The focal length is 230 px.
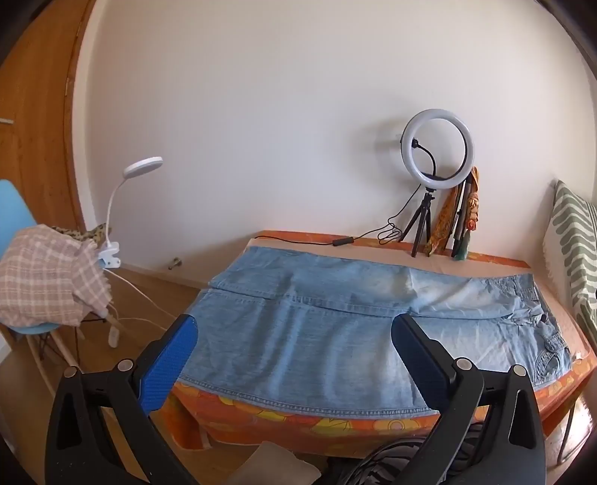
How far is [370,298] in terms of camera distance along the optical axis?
468 millimetres

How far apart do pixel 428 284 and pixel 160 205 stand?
102.7 centimetres

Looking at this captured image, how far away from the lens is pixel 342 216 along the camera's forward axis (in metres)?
0.75

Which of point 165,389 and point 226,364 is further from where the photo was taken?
point 226,364

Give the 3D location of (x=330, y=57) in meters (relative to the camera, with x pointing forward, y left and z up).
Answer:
(0.517, -0.096, 0.543)

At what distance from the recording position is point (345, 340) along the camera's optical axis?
1.200 ft

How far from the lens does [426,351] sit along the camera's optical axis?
2.80 inches

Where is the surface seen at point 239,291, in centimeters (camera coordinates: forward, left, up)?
(48.0, 12.6, -10.5)

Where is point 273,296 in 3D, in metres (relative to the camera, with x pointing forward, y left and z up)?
(0.472, 0.051, -0.113)

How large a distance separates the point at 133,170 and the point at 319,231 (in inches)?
23.37

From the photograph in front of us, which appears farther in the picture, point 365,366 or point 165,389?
point 365,366

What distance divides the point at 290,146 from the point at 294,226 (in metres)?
0.27

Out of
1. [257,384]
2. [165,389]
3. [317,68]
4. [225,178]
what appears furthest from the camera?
[225,178]

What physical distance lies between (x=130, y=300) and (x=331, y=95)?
1.19m

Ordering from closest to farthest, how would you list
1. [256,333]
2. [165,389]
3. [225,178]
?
[165,389] → [256,333] → [225,178]

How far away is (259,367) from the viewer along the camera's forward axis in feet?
1.00

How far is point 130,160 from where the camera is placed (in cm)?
81.0

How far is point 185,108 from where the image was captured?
2.200ft

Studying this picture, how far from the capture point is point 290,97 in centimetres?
60.7

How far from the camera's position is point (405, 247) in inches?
26.83

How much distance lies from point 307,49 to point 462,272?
2.596 feet

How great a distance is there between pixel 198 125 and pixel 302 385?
2.712 feet

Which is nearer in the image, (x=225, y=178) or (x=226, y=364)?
(x=226, y=364)
